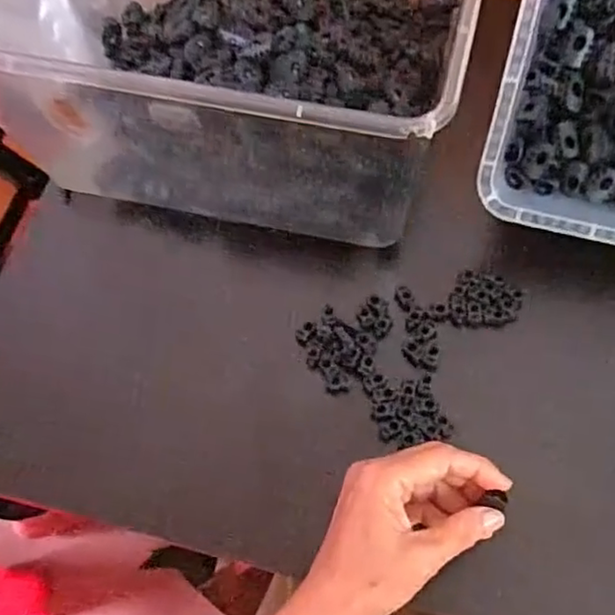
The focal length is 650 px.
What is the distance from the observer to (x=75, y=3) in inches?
21.02

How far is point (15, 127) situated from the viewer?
47.2 cm

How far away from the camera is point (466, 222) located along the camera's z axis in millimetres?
515

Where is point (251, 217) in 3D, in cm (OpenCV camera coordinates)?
(-3.8, -5.8, 48.8)

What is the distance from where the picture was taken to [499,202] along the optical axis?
399mm

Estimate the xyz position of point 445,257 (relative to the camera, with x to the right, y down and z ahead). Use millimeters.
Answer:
(110, -32, 510)

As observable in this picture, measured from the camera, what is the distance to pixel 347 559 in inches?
12.24

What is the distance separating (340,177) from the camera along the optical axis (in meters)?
0.455

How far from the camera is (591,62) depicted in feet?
1.304

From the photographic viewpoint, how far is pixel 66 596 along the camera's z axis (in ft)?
3.905

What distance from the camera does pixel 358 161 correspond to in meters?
0.452
